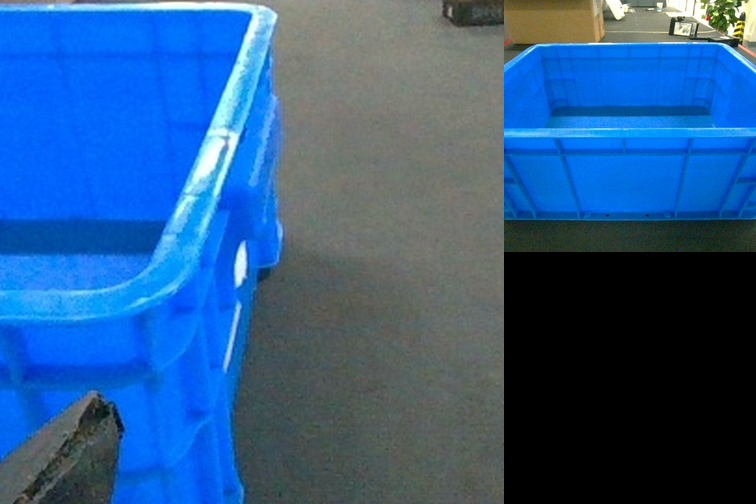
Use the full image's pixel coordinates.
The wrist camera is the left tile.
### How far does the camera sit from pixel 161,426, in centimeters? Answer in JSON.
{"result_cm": 25.3}

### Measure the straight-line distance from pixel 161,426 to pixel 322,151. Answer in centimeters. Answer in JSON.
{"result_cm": 49.7}

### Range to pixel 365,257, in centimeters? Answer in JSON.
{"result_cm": 54.4}

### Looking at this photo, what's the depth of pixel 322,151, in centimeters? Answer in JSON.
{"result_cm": 71.5}

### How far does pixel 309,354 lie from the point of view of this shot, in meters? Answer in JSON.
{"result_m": 0.451}

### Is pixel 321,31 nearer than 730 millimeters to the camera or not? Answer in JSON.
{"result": false}

